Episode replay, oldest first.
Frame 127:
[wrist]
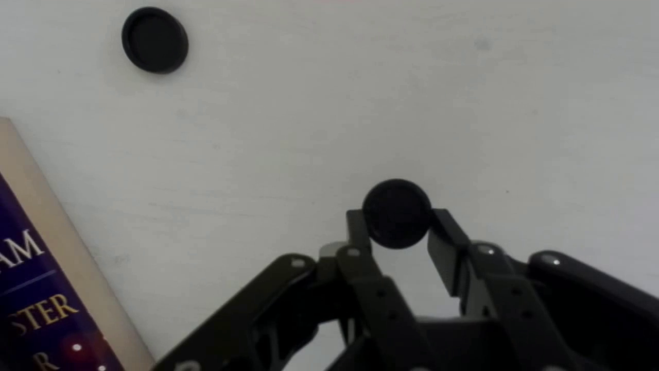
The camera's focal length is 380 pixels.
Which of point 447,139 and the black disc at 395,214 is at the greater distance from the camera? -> point 447,139
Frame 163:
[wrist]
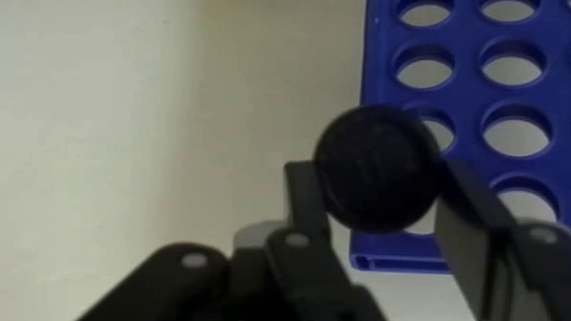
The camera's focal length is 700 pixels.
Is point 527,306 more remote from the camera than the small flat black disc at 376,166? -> No.
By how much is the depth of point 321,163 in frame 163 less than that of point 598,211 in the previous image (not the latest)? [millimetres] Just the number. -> 41
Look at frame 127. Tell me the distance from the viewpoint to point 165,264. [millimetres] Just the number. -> 221
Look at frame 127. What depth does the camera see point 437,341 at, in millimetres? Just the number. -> 87
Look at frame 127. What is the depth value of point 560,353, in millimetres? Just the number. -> 74
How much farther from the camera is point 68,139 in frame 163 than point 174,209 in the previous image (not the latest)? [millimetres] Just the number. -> 170
